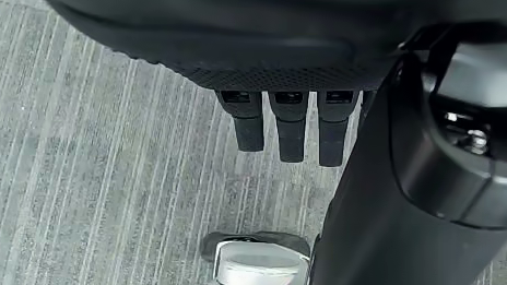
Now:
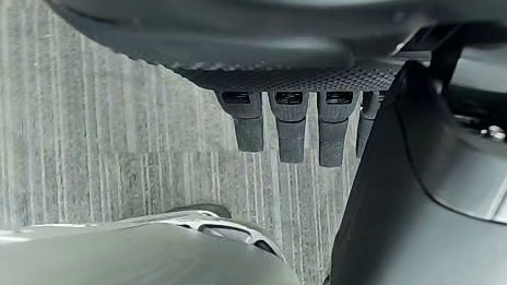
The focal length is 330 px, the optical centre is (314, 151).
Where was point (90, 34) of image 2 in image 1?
on the gripper
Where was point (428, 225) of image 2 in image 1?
moved
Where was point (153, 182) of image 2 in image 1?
[248, 204]
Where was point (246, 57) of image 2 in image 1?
on the gripper
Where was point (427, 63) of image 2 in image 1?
on the gripper
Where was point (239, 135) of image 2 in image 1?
on the gripper
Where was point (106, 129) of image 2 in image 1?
[221, 149]
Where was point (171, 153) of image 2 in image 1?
[269, 180]
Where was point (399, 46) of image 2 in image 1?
on the gripper
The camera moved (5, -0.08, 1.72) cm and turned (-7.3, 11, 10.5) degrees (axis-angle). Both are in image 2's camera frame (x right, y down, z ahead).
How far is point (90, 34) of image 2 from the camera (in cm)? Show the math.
Same point in image 1: it moves with the camera, so can't triangulate
Depth ≈ 6.1 cm
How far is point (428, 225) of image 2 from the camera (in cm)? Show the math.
Same point in image 1: it moved, so can't triangulate
Depth ≈ 5.7 cm
